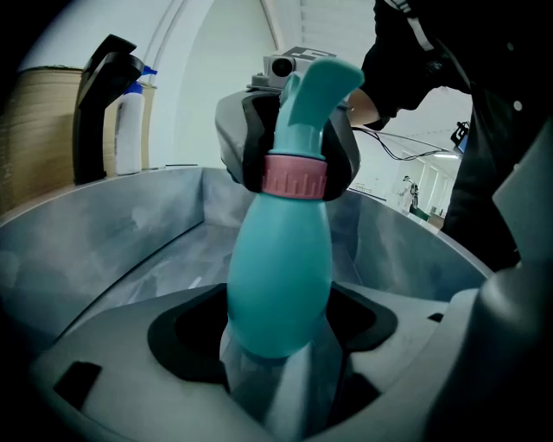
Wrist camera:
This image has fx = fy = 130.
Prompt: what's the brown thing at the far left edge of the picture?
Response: looks like a cardboard box

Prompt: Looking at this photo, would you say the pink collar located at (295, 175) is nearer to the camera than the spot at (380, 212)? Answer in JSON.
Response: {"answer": true}

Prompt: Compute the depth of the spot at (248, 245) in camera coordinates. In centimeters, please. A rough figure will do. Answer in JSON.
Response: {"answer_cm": 6}

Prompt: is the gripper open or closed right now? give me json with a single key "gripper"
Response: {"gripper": "closed on an object"}

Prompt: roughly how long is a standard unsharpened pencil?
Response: about 19 cm

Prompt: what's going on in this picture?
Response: a wide-angle wrist camera view shows a teal bottle with a pink collar held over a grey bin or tub, with a person in dark clothes off to the right.

